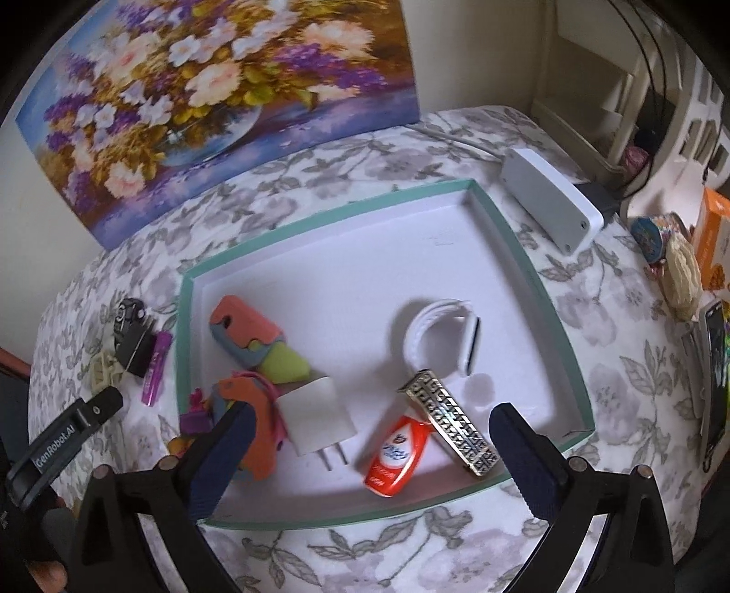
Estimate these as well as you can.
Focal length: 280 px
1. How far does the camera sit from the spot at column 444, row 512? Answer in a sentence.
The camera's distance to the spot at column 444, row 512 comes out to 0.156 m.
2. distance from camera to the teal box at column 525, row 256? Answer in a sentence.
The estimated depth of the teal box at column 525, row 256 from the camera is 0.188 m.
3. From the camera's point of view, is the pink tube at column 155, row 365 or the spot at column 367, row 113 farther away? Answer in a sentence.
Out of the spot at column 367, row 113 and the pink tube at column 155, row 365, the one further from the camera is the spot at column 367, row 113.
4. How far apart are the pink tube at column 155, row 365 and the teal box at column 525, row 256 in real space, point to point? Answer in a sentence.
The pink tube at column 155, row 365 and the teal box at column 525, row 256 are 0.355 m apart.
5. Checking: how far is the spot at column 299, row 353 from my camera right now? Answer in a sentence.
The camera is separated from the spot at column 299, row 353 by 0.213 m.
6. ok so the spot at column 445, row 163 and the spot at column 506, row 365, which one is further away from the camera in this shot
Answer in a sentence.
Of the pair the spot at column 445, row 163 and the spot at column 506, row 365, the one farther out is the spot at column 445, row 163.
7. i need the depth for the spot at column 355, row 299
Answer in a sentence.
The spot at column 355, row 299 lies at roughly 0.224 m from the camera.
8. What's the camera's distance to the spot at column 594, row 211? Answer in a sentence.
Seen from the camera, the spot at column 594, row 211 lies at a depth of 0.173 m.
